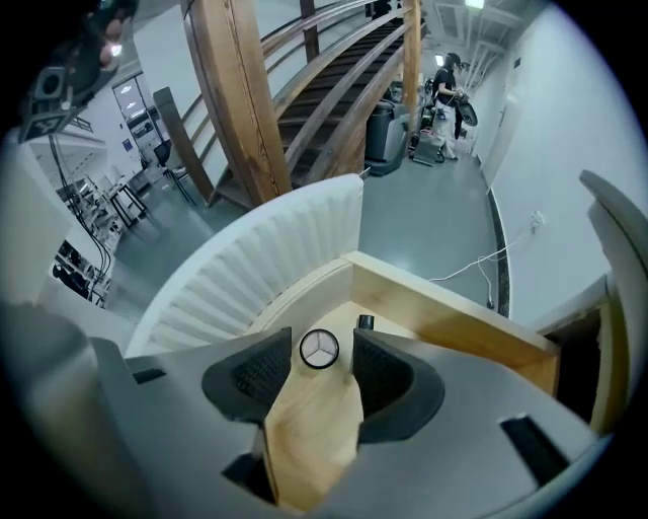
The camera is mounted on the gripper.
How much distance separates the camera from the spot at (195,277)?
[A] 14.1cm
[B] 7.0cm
[B] 7.0cm

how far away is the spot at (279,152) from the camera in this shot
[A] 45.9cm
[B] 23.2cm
[A] 45.9cm

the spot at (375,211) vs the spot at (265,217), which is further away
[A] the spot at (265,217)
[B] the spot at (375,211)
[B] the spot at (375,211)

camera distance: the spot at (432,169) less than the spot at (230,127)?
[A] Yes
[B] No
[B] No

